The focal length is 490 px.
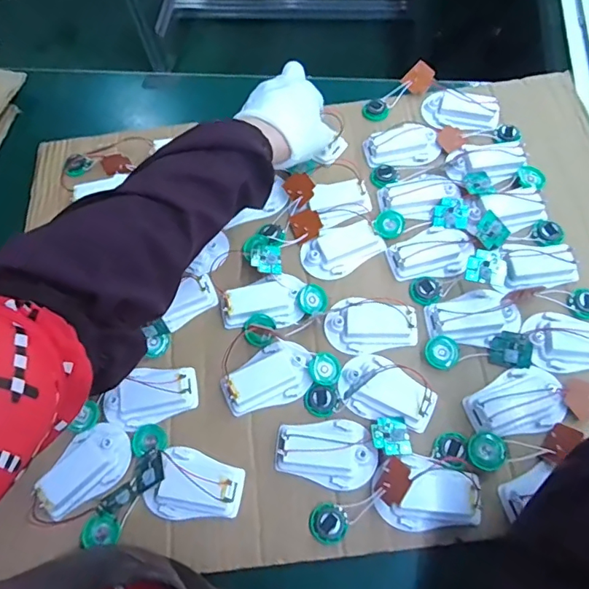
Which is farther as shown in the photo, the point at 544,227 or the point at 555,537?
the point at 544,227

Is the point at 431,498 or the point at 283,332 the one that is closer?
the point at 431,498

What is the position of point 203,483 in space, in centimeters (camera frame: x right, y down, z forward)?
(-6.9, 14.4, 37.4)

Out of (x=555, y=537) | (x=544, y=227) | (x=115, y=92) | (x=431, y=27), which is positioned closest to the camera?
(x=555, y=537)

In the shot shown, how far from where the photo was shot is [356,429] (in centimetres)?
40.1

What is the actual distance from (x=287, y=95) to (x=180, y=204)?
185 millimetres

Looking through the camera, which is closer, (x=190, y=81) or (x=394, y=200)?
(x=394, y=200)

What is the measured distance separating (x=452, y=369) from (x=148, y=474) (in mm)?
262

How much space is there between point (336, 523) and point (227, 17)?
1.699 meters

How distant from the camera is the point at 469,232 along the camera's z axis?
469 millimetres

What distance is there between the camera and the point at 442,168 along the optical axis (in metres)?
0.504

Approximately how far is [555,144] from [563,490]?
0.383 m

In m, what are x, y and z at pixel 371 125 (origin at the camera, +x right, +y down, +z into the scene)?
(0.085, -0.187, 0.546)

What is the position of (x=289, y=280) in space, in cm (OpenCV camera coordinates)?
(-0.5, -1.3, 45.6)

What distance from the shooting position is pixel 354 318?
445mm

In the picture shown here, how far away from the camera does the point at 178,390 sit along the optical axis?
16.27 inches

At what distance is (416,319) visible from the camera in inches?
17.24

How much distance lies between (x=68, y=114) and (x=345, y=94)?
13.39 inches

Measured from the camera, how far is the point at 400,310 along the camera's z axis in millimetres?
432

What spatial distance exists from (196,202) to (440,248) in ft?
0.768

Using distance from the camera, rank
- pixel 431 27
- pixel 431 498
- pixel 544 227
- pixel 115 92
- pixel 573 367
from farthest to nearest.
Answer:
pixel 431 27 > pixel 115 92 > pixel 544 227 > pixel 573 367 > pixel 431 498

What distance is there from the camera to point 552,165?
1.688ft

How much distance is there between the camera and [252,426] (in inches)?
16.32
